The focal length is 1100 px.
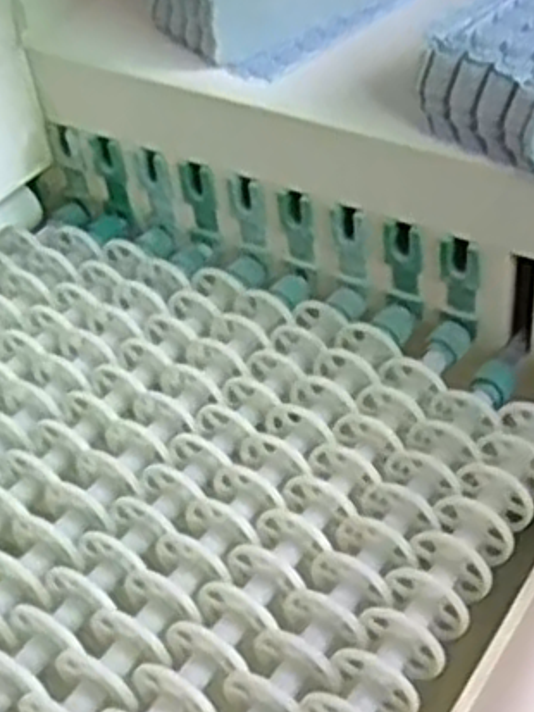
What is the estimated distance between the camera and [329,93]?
598 millimetres

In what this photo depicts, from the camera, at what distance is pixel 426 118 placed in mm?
572

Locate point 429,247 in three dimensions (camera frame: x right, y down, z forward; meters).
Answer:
(0.089, -0.059, 0.601)

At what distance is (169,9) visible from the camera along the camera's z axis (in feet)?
2.18

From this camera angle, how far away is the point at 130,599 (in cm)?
50.5

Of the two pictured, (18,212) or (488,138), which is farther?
(18,212)

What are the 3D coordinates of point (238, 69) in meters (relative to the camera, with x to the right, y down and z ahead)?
(-0.016, -0.164, 0.645)

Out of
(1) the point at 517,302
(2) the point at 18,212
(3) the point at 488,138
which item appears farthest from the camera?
(2) the point at 18,212

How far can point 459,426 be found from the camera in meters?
0.56

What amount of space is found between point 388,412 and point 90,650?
0.19 metres

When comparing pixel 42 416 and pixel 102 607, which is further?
pixel 42 416

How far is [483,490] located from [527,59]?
0.676 feet

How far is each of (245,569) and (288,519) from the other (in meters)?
0.03

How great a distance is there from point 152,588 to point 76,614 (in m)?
0.04

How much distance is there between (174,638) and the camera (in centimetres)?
47.8

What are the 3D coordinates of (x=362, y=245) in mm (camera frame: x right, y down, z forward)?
(55, -63, 632)

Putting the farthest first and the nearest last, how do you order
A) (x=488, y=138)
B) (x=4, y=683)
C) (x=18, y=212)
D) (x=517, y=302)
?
(x=18, y=212) > (x=517, y=302) > (x=488, y=138) > (x=4, y=683)

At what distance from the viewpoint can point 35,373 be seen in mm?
625

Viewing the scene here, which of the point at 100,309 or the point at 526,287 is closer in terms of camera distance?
the point at 526,287

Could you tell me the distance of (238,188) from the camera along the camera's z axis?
0.66 meters

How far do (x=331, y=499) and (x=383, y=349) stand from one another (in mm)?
115

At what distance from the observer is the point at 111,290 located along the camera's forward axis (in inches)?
26.55

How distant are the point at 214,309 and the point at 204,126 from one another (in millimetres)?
105
